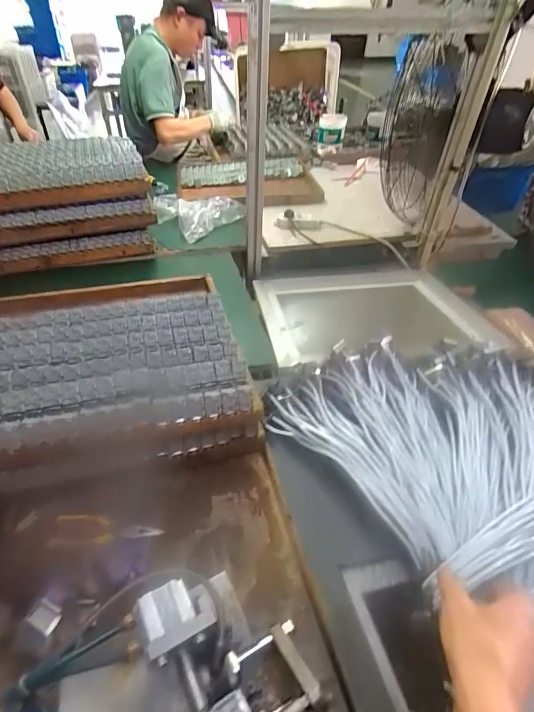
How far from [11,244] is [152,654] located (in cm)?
98.1

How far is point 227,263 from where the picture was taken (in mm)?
1105

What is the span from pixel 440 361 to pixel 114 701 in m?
0.627

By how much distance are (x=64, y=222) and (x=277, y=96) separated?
177.1 centimetres

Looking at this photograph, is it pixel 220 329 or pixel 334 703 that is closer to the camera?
pixel 334 703

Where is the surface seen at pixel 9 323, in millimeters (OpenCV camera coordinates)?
(-430, -53, 622)

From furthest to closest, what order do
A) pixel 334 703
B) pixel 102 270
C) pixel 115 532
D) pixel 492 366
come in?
pixel 102 270
pixel 492 366
pixel 115 532
pixel 334 703

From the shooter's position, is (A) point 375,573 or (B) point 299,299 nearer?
(A) point 375,573

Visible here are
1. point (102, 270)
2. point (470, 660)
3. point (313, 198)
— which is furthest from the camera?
point (313, 198)

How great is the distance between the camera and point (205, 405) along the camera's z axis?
1.755ft

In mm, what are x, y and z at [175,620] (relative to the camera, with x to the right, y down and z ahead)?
(-94, 269, 382)

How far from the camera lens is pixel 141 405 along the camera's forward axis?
20.59 inches

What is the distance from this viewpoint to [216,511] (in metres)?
0.574

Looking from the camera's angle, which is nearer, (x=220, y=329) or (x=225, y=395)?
(x=225, y=395)

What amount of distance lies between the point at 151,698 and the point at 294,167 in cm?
164.7

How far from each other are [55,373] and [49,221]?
0.599 m

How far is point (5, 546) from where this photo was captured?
49.6cm

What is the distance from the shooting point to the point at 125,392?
529 millimetres

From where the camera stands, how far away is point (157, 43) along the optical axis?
4.914ft

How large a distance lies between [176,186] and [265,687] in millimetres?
1492

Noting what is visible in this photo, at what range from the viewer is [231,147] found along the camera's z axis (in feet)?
5.650

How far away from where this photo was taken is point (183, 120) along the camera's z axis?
1626mm

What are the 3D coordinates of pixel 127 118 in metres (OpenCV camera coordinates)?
(-0.593, -0.996, 1.633)
